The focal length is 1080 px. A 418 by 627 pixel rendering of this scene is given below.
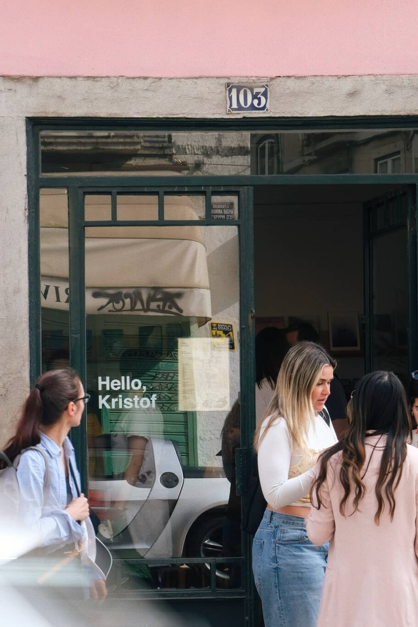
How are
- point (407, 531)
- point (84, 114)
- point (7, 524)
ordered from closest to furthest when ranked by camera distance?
point (7, 524), point (407, 531), point (84, 114)

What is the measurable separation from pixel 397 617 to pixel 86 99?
323 centimetres

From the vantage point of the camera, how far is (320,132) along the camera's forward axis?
20.2ft

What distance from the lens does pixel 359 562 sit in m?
4.24

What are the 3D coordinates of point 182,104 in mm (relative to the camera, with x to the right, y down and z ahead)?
(-144, -1127, 5957)

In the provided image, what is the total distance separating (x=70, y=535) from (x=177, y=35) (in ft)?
9.78

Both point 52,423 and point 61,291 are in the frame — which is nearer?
point 52,423

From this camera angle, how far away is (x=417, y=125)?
20.2ft

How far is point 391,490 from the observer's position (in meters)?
4.19

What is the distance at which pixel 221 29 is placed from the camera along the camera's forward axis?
601 centimetres

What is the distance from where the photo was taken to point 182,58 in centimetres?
598

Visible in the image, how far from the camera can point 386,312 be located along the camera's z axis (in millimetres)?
8406

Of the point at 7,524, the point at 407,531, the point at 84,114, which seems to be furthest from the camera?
the point at 84,114

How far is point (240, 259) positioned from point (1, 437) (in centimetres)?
166

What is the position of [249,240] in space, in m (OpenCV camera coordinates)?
(0.22, -0.41, 6.10)

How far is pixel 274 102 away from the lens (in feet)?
19.7

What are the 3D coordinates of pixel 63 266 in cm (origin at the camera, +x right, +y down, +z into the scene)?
(-81, -26, 602)

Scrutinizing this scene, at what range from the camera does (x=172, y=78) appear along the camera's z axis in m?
5.96

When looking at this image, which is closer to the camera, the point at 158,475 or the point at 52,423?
the point at 52,423

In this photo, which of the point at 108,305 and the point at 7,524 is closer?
the point at 7,524

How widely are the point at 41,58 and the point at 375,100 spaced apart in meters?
1.82

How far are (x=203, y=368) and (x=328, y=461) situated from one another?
1787 mm

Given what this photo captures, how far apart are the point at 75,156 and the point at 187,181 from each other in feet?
2.07
